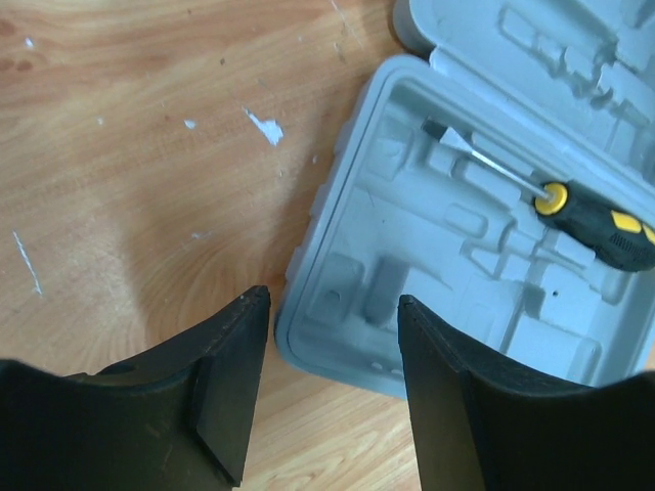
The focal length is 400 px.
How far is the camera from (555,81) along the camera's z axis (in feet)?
0.603

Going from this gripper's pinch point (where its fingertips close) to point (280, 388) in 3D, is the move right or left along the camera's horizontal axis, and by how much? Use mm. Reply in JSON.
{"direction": "left", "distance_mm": 21}

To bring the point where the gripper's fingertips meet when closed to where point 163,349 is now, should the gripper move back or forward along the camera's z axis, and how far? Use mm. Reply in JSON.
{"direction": "back", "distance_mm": 62}

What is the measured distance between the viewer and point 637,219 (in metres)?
0.193

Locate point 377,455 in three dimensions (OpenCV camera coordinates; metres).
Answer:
(0.021, 0.098, 0.188)

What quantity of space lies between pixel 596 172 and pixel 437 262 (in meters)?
0.088

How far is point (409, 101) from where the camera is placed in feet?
0.511

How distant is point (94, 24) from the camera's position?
0.127 metres

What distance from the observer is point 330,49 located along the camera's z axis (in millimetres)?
155

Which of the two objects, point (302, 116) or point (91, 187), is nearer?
point (91, 187)

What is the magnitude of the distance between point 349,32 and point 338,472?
0.622 ft

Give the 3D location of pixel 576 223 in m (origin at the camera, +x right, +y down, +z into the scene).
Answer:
(0.111, -0.012, 0.181)

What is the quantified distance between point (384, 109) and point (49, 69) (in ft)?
0.377

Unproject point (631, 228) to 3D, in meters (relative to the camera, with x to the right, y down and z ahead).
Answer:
(0.141, -0.010, 0.187)

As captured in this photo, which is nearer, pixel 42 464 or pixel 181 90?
pixel 42 464

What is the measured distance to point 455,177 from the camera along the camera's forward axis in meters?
0.166

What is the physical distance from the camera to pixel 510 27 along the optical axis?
0.567 ft

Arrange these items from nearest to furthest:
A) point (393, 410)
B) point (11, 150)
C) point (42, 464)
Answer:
point (42, 464)
point (11, 150)
point (393, 410)

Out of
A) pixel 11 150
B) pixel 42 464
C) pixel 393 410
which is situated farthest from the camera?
pixel 393 410

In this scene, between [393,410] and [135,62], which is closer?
[135,62]

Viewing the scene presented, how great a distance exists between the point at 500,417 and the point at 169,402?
0.162 ft

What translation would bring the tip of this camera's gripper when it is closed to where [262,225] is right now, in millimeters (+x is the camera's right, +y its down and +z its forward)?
(-27, -28, 6)

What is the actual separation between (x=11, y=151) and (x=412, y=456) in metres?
0.206

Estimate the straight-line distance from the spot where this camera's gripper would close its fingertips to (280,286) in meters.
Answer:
0.024

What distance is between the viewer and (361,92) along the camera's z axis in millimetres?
146

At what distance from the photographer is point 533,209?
18.4cm

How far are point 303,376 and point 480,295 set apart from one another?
8.9 cm
